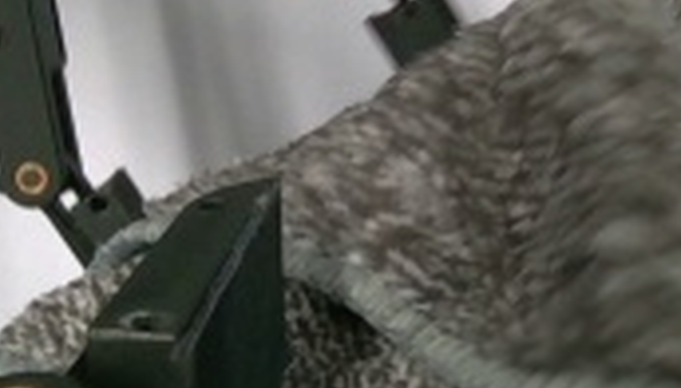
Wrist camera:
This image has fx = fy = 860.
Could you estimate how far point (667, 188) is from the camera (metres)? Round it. 0.08 metres
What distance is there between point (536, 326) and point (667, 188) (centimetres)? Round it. 2 centimetres
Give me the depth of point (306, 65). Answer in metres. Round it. 0.28 metres
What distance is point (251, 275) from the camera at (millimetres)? 85 millimetres
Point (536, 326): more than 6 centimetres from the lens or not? Yes
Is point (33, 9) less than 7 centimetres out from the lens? No
